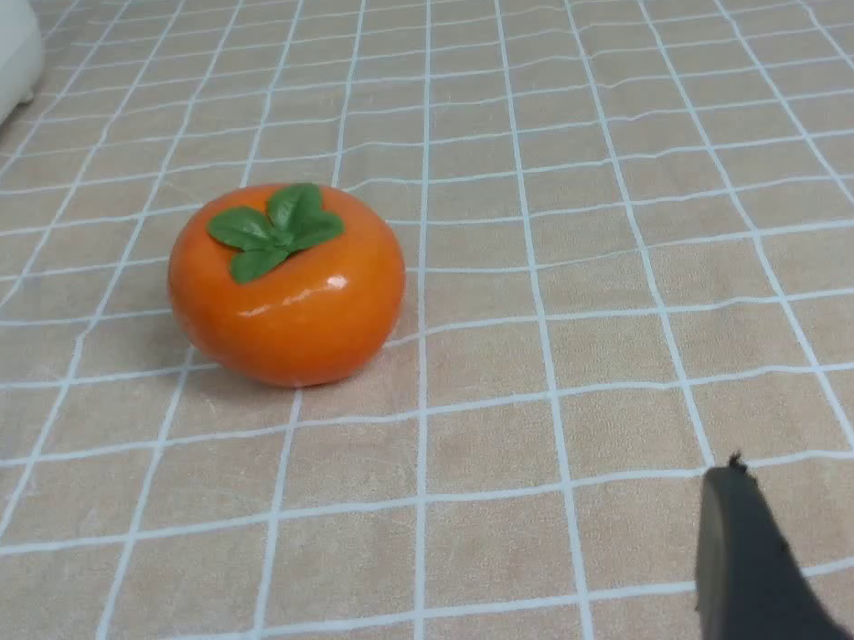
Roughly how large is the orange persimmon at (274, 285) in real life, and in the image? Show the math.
True span ≈ 8.2 cm
Edges: (169, 285), (404, 285)
Apparent span = 404 - 169 = 235 px
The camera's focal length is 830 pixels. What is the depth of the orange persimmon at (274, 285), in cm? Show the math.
Distance from the camera = focal length * true span / apparent span = 830 * 8.2 / 235 = 29.0 cm
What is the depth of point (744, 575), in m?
0.084
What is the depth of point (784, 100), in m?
0.433
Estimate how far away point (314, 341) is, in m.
0.284
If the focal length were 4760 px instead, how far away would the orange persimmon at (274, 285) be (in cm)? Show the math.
Distance from the camera = focal length * true span / apparent span = 4760 * 8.2 / 235 = 166.1 cm
